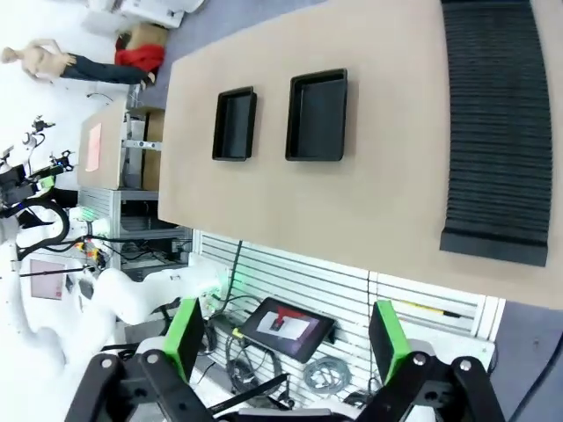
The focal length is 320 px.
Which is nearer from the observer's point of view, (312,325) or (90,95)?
(312,325)

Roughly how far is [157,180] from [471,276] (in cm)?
213.1

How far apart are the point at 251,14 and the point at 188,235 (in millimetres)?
1712

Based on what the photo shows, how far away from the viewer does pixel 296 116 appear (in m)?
0.665

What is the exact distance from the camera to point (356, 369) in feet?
2.440

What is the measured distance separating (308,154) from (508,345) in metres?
1.251

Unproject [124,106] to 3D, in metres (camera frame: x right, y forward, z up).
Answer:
(-0.970, 1.696, 0.695)

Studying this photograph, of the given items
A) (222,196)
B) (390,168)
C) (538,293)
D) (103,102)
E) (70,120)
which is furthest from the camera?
(103,102)

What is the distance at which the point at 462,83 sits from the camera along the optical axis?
1.400 ft

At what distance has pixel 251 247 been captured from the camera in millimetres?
979

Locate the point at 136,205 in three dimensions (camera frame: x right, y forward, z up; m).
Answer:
(-1.127, 2.278, 0.107)

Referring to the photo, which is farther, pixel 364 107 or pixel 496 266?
pixel 364 107

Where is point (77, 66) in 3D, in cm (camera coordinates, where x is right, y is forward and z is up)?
(-189.8, 225.1, 142.5)

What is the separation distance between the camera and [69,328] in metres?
2.620

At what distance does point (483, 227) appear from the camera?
1.377 ft

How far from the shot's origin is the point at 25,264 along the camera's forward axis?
2.181 meters

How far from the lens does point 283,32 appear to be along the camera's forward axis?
2.283ft

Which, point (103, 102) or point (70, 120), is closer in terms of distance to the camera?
point (70, 120)

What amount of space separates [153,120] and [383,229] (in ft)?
6.634

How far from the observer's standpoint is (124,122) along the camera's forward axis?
1713 millimetres

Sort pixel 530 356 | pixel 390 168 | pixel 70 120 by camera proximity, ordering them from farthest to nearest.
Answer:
1. pixel 70 120
2. pixel 530 356
3. pixel 390 168

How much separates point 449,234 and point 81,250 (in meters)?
2.549

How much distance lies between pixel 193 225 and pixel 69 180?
2.692 meters
